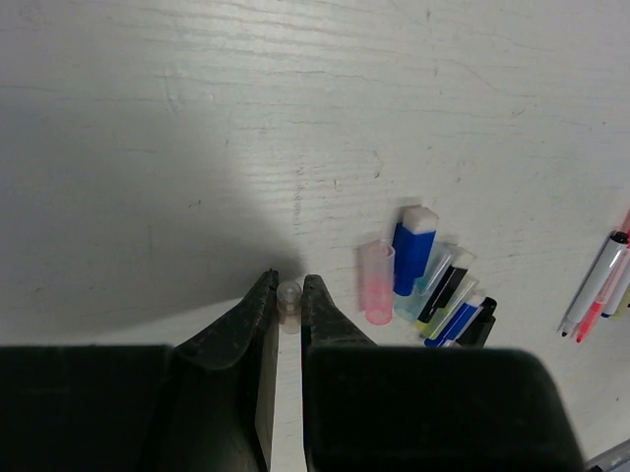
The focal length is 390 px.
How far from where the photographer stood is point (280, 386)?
0.608 feet

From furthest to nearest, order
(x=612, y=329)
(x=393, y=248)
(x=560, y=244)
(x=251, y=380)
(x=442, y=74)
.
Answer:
(x=612, y=329) → (x=560, y=244) → (x=393, y=248) → (x=442, y=74) → (x=251, y=380)

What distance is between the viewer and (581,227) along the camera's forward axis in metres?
0.229

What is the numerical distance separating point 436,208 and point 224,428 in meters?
0.137

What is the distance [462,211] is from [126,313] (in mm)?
146

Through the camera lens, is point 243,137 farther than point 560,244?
No

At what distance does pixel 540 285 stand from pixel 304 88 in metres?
0.208

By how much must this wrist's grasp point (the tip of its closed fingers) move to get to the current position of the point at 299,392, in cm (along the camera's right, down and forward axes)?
(0.1, 6.0, 4.5)

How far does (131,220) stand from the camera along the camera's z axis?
0.385ft

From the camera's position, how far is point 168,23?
9.7 cm

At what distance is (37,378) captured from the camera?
3.3 cm

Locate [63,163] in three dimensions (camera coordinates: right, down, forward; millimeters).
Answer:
(-65, -20, 103)

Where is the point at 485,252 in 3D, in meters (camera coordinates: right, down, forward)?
(0.093, 0.007, 0.201)

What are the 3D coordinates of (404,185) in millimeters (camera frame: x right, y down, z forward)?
(39, -22, 155)

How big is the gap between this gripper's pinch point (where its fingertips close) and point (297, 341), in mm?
39

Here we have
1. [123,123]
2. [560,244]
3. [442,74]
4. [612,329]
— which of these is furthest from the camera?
[612,329]

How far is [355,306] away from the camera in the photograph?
0.589ft

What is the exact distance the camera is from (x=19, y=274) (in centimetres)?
11.2

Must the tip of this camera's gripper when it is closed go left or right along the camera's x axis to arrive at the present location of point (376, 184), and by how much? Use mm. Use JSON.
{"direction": "right", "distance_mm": 32}

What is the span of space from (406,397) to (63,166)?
108 mm

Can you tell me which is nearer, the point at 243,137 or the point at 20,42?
the point at 20,42

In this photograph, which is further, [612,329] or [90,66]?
[612,329]

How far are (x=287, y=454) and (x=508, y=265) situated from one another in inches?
6.47

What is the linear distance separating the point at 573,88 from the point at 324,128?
12.2 cm

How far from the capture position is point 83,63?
94 millimetres

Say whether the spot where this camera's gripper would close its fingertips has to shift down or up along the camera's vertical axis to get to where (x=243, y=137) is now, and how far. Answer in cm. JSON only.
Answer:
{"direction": "up", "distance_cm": 4.8}

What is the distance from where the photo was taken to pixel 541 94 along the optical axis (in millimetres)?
162
